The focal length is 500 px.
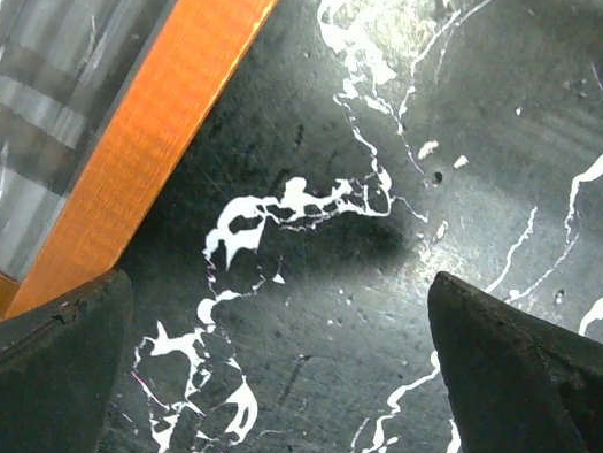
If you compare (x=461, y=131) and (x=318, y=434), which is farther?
(x=318, y=434)

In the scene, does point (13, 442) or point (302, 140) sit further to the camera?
point (302, 140)

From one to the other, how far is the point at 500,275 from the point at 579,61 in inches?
2.83

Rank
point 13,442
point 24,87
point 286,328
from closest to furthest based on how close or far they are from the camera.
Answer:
point 13,442
point 24,87
point 286,328

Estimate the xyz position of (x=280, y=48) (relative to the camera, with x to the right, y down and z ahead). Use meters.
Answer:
(-0.006, -0.052, 0.145)

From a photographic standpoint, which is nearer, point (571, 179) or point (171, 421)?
point (571, 179)

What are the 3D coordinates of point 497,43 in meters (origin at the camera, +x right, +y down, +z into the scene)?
(0.058, -0.054, 0.147)

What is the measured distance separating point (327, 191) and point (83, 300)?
81 millimetres

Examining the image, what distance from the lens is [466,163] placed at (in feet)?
0.52

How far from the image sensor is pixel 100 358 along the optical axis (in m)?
0.12

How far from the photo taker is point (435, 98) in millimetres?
152

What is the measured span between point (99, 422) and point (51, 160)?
3.18 inches

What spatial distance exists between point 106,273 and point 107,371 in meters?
0.03

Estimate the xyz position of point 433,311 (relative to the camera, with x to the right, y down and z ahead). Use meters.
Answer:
(0.039, 0.025, 0.147)

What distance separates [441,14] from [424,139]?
1.43 inches

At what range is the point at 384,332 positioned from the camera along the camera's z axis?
0.18 metres

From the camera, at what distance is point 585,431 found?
0.07 meters

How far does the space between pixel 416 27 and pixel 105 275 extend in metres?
0.11

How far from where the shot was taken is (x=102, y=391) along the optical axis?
126mm

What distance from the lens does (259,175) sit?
6.24 inches

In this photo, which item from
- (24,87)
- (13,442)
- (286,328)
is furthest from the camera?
(286,328)

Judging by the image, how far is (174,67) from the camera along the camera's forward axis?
4.67 inches

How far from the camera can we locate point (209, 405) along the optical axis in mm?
190
